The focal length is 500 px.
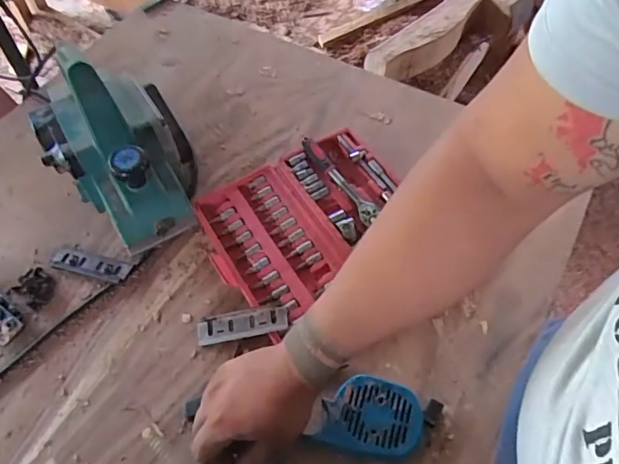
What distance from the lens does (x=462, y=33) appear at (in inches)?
56.68

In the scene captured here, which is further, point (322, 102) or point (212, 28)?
point (212, 28)

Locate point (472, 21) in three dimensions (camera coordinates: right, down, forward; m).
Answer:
(0.461, -0.599, 1.453)

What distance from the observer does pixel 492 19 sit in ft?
4.918

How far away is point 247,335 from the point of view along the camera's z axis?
584mm

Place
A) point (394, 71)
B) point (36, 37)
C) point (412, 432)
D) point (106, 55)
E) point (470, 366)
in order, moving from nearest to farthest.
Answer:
point (412, 432) → point (470, 366) → point (106, 55) → point (394, 71) → point (36, 37)

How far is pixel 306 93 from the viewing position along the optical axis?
85.9cm

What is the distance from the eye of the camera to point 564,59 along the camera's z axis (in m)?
0.267

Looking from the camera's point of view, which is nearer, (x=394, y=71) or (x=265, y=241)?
(x=265, y=241)

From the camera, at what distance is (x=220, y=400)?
46.6 centimetres

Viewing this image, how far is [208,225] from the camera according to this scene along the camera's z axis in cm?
67.6

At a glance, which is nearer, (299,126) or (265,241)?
(265,241)

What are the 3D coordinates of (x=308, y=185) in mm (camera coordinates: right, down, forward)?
(-2, -65, 699)

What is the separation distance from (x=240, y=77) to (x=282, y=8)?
97.3 centimetres

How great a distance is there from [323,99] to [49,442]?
2.038 ft

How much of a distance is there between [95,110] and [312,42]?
1.055 meters

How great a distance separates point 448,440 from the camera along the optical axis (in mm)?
536

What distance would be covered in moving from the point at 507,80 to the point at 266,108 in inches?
20.89

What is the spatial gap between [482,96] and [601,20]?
12.7cm

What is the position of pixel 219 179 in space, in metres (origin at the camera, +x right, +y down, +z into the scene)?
(-0.132, -0.076, 0.728)

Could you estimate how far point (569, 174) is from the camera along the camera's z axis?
0.320 meters

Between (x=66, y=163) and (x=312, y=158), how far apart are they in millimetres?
327

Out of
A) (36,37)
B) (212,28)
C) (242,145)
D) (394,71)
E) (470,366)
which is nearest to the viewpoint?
(470,366)
